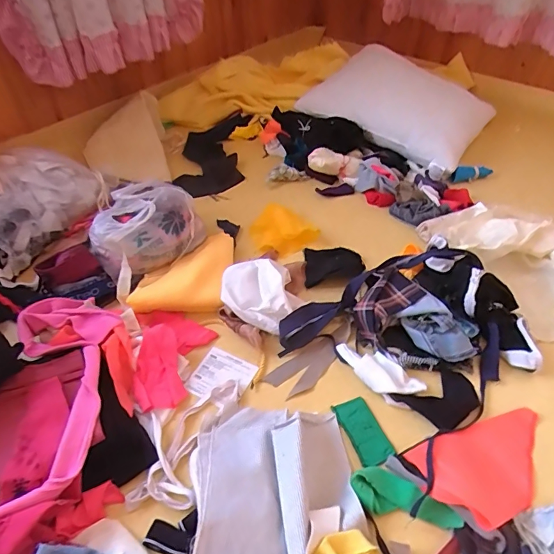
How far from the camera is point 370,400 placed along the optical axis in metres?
0.674

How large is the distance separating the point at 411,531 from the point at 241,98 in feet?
4.472

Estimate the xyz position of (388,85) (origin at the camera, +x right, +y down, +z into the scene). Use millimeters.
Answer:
(308, -529, 1178)

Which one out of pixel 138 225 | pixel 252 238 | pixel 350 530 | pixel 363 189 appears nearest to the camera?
pixel 350 530

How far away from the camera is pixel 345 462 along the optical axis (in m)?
0.604

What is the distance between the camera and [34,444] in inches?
21.44

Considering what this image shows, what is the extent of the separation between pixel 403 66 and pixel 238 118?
53.8cm

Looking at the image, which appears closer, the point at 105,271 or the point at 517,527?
the point at 517,527

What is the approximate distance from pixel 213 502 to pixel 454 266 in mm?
555

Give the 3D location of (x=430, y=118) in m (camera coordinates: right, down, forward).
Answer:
(0.397, -0.410, 1.106)

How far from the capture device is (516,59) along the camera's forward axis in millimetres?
1370

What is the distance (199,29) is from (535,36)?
3.722 feet

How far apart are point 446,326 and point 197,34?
4.874 feet

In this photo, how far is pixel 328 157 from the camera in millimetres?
1120

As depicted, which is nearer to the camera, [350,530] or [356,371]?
[350,530]

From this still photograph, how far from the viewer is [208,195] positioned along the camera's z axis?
1177mm

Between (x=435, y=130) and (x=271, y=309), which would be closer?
(x=271, y=309)

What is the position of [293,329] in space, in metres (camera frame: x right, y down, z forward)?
(0.028, 0.090, 0.740)

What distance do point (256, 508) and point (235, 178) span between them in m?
0.907

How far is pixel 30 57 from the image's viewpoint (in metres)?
1.812

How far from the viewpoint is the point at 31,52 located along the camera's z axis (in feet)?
5.769

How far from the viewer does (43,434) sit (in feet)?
1.812

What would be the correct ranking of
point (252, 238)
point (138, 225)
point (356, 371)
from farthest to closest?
point (252, 238), point (138, 225), point (356, 371)
